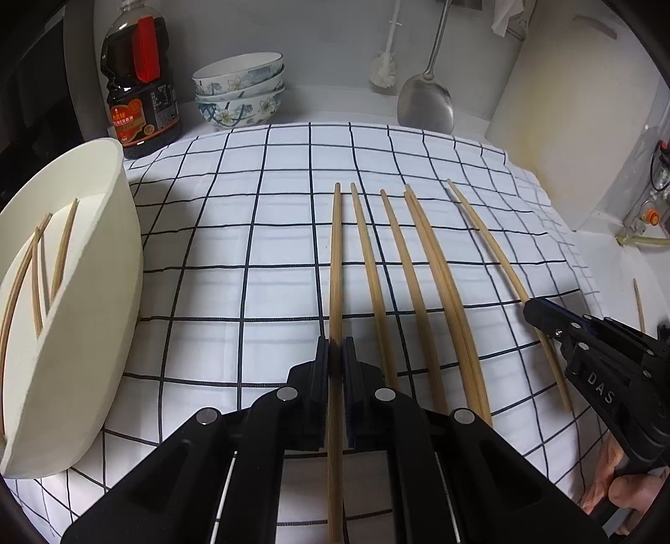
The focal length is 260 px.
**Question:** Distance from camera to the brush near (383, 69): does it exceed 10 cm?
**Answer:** yes

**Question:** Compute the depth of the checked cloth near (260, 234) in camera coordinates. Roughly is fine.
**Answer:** 18 cm

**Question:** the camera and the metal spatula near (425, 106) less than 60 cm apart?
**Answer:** yes

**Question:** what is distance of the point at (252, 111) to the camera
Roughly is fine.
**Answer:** 24 cm

